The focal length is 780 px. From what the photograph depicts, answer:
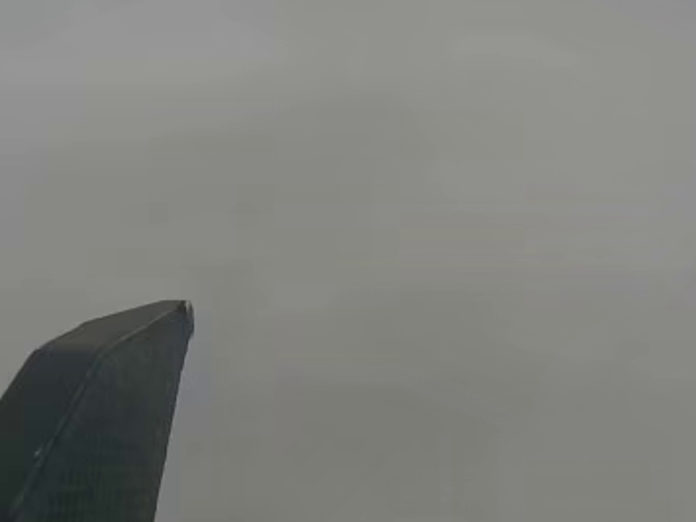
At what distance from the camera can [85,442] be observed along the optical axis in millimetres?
69

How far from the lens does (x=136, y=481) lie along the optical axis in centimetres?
8.1

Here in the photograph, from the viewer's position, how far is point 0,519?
0.191ft

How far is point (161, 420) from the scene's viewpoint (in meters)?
0.090

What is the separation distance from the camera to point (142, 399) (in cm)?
8.4

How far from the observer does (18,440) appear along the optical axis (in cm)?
6.4

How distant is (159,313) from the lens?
0.306 feet

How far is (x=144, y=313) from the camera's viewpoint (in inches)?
3.68
